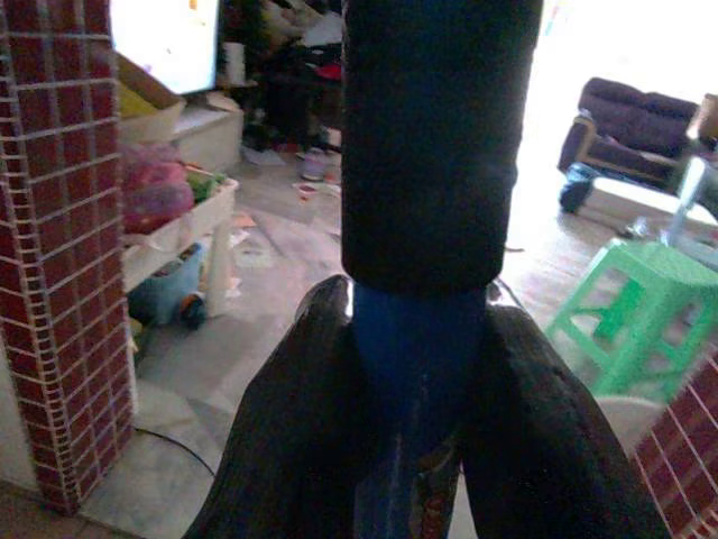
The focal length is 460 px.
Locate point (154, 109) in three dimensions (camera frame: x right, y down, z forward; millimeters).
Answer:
(-490, -369, 1083)

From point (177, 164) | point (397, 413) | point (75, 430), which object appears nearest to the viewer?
point (397, 413)

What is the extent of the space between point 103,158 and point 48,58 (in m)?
0.14

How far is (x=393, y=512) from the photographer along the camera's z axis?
0.266ft

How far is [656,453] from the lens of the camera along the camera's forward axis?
2.059 ft

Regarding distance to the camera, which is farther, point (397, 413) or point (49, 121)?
point (49, 121)

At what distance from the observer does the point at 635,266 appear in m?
1.21

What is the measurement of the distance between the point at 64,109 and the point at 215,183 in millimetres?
529

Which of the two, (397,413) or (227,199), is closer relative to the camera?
(397,413)

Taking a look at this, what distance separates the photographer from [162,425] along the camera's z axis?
37.21 inches

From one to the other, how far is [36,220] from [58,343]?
18.4 centimetres

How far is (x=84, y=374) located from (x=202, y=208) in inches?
16.43

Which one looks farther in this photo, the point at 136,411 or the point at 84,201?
the point at 136,411

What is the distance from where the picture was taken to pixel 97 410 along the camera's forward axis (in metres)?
0.74

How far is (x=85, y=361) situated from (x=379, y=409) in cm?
73.6

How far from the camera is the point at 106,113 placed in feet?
1.86

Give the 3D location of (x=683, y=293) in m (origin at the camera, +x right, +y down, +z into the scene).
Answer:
(0.809, 0.073, 1.138)

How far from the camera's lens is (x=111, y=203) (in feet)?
2.05

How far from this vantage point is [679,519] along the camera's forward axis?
56.0 centimetres

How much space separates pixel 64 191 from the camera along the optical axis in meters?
0.53

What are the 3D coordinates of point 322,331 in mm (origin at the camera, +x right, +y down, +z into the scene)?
(-6, 10, 69)

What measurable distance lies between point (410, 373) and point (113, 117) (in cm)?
64.1

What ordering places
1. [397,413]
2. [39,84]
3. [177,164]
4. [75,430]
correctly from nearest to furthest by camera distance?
[397,413], [39,84], [75,430], [177,164]
